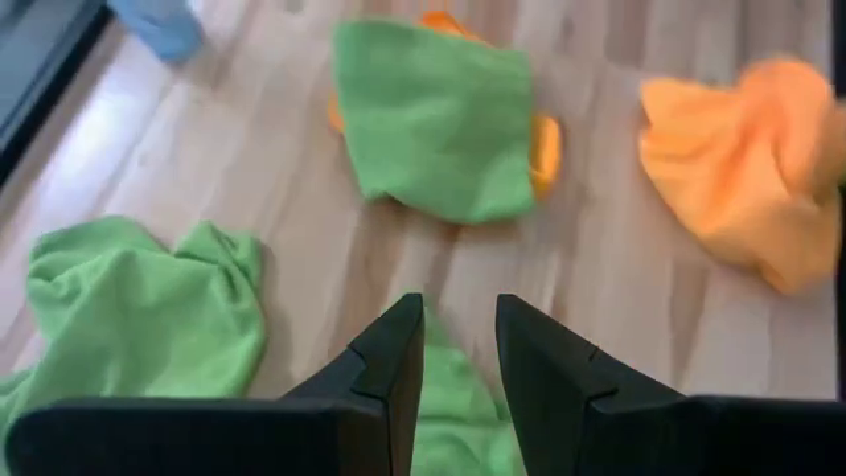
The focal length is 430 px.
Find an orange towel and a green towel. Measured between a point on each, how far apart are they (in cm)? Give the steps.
Orange towel: pixel (744, 143), depth: about 31.6 cm
Green towel: pixel (432, 87), depth: about 35.5 cm
Difference in the image plane: about 23.9 cm
Depth difference = 35.5 - 31.6 = 3.9 cm
Distance = sqrt(difference in the image plane^2 + depth difference^2) = sqrt(23.9^2 + 3.9^2) = 24.2 cm
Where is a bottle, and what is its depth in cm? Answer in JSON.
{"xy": [160, 20], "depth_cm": 38.3}
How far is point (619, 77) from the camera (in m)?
0.42
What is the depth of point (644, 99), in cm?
38.5
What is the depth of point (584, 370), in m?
0.07
